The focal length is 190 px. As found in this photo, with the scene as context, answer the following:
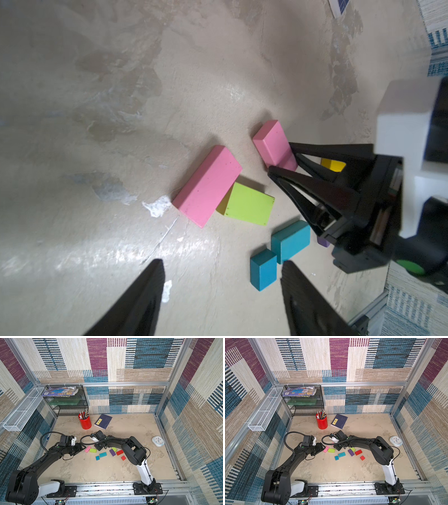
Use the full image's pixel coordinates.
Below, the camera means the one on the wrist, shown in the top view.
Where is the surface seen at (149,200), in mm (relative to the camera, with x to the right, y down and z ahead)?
(-53, 22, 136)

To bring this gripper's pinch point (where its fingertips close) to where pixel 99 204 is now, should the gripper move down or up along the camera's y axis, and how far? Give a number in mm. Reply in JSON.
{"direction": "up", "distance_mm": 27}

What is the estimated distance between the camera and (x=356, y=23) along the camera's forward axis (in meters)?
0.26

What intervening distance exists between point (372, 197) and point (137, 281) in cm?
16.1

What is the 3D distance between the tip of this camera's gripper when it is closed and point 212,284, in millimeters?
102

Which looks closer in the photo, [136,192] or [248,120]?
[136,192]

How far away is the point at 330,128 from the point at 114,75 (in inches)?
10.32

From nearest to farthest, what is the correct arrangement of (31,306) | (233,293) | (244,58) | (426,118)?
(426,118)
(31,306)
(244,58)
(233,293)

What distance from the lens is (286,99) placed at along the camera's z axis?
7.89 inches

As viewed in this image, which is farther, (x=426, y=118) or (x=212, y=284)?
(x=212, y=284)

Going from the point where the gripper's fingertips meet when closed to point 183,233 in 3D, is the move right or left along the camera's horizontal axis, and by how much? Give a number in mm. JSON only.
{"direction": "left", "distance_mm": 34}

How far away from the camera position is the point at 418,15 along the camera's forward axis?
42.7cm

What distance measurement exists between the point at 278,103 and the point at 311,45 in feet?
0.28

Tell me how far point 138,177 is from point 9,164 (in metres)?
0.06

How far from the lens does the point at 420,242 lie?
0.431 ft

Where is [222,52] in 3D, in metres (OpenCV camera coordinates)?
(-0.001, -0.088, 0.151)

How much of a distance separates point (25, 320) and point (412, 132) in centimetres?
22.7

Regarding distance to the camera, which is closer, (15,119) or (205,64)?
(15,119)

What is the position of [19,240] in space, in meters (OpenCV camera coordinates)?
(-0.109, 0.036, 0.101)

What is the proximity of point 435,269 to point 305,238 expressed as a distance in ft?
0.38

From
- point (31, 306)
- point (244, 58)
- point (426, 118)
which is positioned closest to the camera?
point (426, 118)

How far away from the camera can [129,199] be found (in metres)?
0.13

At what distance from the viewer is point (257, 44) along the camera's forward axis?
6.64 inches

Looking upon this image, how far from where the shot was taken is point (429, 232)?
130mm

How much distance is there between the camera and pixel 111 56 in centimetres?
11.1

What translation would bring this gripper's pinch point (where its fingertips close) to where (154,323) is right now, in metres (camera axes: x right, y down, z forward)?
(-0.031, 0.016, -0.013)

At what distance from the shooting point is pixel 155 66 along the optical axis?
0.410ft
